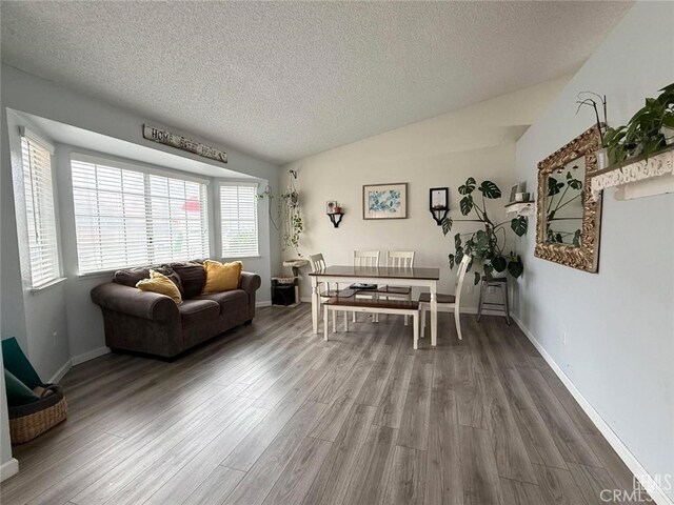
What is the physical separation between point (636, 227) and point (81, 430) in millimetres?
3523

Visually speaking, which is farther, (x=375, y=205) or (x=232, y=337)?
(x=375, y=205)

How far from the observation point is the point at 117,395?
8.00 feet

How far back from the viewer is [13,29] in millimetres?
1836

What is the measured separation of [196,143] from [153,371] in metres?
2.59

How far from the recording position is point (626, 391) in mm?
1683

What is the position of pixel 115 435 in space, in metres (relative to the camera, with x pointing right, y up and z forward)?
(-1.42, -1.17, 1.95)

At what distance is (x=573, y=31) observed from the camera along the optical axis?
2785 millimetres

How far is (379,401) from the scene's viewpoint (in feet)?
7.51

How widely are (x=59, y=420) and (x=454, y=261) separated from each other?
174 inches

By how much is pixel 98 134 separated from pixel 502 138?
4796 mm

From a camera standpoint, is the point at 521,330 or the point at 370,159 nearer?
the point at 521,330

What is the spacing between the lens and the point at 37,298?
2479 mm

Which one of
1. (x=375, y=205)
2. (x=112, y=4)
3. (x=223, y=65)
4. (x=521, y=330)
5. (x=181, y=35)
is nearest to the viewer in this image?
(x=112, y=4)

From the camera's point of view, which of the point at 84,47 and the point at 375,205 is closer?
the point at 84,47

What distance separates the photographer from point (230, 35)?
217 centimetres

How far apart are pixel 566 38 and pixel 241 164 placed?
13.3ft

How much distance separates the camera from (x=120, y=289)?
3.11 m

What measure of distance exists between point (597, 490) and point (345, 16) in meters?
3.17

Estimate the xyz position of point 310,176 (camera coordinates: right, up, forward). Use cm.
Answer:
(-47, 134, 534)

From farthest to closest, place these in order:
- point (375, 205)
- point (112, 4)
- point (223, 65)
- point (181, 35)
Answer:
point (375, 205) → point (223, 65) → point (181, 35) → point (112, 4)

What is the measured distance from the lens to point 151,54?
222 centimetres

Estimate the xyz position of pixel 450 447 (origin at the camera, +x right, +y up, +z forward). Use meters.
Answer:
(0.66, -1.14, 1.79)
